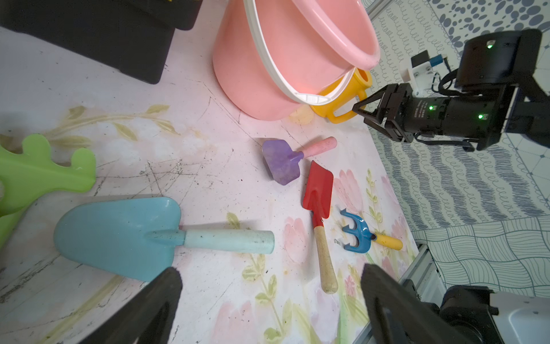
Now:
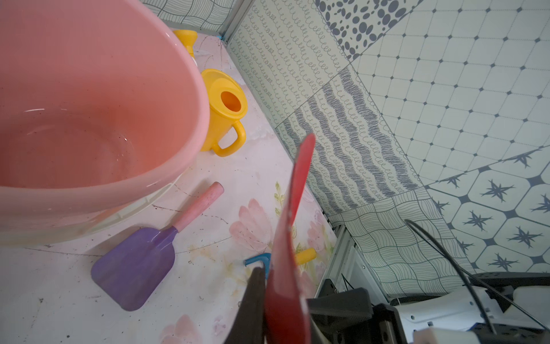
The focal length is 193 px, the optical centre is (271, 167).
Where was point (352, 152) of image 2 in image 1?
[454, 164]
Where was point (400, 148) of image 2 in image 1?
[524, 166]
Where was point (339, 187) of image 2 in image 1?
[428, 200]
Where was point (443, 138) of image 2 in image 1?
out of view
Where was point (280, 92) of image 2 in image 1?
hidden
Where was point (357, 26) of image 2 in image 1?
hidden
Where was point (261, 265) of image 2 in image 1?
[353, 224]
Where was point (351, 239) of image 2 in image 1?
[433, 263]
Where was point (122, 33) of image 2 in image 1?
out of view
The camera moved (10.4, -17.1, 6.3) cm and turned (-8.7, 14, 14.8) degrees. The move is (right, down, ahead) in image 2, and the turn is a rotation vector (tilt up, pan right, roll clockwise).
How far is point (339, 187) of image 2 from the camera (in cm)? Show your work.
Same point in image 1: (428, 200)
Lens distortion: small
Without the rotation = (428, 200) rotated by (8.7, -14, -14.8) degrees = (361, 138)
Parallax in y = 138 − 187 = -49 px
Pixels from centre = 138 − 167 = -29 px
Depth = (focal length × move down − pixels from centre × move ahead) ÷ parallax = (193 × (-17.1) − (-29) × 6.3) ÷ (-49) = (-3300.3 − (-182.7)) ÷ (-49) = -3117.6 ÷ (-49) = 63.6 cm
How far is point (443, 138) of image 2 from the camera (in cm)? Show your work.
Same point in image 1: out of view, so can't triangulate
Depth ≈ 44.4 cm
